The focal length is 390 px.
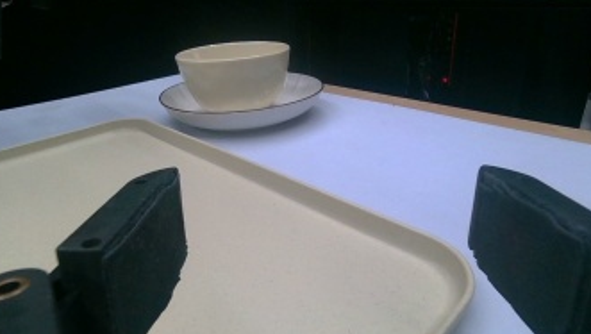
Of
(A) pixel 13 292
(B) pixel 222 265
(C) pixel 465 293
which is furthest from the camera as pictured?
(B) pixel 222 265

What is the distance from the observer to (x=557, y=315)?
0.234ft

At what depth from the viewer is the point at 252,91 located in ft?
1.28

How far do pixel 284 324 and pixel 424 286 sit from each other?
2.68 inches

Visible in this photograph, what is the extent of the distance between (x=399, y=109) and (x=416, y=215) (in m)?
0.22

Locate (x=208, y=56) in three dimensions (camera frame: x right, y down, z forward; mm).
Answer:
(-103, -130, 454)

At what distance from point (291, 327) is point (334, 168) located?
16.1 centimetres

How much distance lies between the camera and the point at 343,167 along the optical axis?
0.31 meters

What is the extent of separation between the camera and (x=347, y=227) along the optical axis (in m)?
0.23

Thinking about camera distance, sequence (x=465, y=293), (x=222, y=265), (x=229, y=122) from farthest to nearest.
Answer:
(x=229, y=122)
(x=222, y=265)
(x=465, y=293)

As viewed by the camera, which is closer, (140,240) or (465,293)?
(140,240)

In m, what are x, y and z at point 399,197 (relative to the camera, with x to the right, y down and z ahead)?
(0.071, 0.021, 0.265)

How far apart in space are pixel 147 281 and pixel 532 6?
2.944ft

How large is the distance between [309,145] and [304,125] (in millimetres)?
51

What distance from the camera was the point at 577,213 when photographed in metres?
0.07

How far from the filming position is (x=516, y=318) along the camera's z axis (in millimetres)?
168

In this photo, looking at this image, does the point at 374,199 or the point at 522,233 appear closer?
the point at 522,233

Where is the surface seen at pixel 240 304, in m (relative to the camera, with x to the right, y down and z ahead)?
(-0.026, 0.064, 0.180)

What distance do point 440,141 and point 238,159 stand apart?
182mm

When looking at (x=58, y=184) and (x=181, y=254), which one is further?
(x=58, y=184)

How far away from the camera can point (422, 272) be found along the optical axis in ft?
0.63

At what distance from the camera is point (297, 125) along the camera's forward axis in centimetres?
40.0

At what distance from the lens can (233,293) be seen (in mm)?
187
